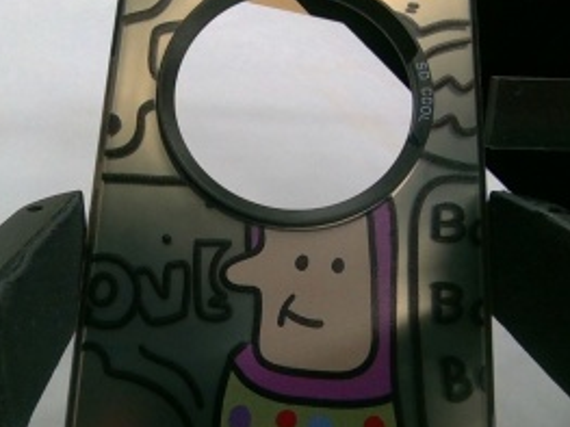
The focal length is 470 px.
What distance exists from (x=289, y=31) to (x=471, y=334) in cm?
38.5

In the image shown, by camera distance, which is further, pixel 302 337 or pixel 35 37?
pixel 35 37

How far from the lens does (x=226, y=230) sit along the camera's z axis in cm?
8.6

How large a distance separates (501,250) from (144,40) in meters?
0.08

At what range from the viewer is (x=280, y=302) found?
85 mm

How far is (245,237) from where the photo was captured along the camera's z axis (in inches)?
3.39

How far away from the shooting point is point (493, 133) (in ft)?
0.59

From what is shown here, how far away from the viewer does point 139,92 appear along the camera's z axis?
0.09 meters

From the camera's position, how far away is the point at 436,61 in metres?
0.10

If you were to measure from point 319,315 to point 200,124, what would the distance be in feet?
0.65

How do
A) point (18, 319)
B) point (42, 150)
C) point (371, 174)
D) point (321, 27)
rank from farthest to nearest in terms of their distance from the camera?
point (321, 27) → point (371, 174) → point (42, 150) → point (18, 319)

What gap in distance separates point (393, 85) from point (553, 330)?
41.0cm

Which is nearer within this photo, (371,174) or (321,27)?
(371,174)

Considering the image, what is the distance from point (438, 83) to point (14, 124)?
0.17 m

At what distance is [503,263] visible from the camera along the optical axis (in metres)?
0.10

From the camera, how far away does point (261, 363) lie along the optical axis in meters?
0.08

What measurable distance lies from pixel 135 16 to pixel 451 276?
78mm

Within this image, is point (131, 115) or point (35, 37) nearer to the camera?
point (131, 115)

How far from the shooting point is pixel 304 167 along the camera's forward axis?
288mm

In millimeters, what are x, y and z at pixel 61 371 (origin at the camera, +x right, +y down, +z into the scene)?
(-66, 47, 132)

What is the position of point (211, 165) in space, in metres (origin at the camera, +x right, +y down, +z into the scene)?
(-0.039, -0.025, 0.244)

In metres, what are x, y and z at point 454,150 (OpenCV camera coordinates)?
(0.032, -0.012, 0.095)

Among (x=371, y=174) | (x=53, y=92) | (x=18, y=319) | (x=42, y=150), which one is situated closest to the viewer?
(x=18, y=319)
